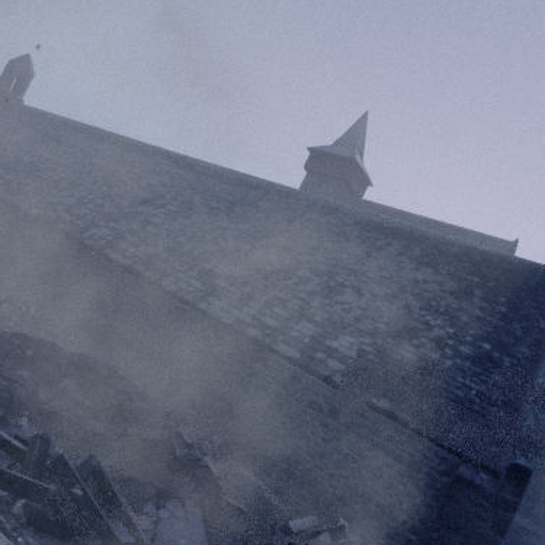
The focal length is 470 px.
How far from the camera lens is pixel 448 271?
15750 millimetres

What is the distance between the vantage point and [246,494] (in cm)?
952

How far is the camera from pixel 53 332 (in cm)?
1434

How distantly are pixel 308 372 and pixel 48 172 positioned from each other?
63.8 feet

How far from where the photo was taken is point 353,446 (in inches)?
444

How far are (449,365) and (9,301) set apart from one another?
13.0 meters

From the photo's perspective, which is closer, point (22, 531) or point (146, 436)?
point (22, 531)

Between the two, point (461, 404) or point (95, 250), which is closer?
point (461, 404)

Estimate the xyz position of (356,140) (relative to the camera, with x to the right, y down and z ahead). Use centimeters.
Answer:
(665, -1028, 3550)

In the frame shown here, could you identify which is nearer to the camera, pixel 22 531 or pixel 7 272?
pixel 22 531

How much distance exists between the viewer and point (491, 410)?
10.8 metres

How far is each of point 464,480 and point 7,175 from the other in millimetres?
24645

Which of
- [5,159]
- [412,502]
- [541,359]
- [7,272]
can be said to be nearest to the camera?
[412,502]

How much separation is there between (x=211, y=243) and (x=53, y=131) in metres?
19.7

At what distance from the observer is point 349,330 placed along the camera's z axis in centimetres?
1339

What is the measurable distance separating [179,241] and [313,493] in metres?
10.4

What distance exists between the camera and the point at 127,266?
16.7m

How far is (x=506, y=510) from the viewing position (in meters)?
9.11

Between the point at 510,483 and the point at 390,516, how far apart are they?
2.81 m

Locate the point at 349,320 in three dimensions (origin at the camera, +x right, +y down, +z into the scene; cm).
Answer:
(234, 142, 1378)

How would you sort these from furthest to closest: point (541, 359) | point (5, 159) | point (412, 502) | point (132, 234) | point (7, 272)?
point (5, 159), point (7, 272), point (132, 234), point (541, 359), point (412, 502)

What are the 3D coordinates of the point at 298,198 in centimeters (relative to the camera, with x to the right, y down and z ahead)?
(129, -348, 2162)

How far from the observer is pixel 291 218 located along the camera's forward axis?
19670mm
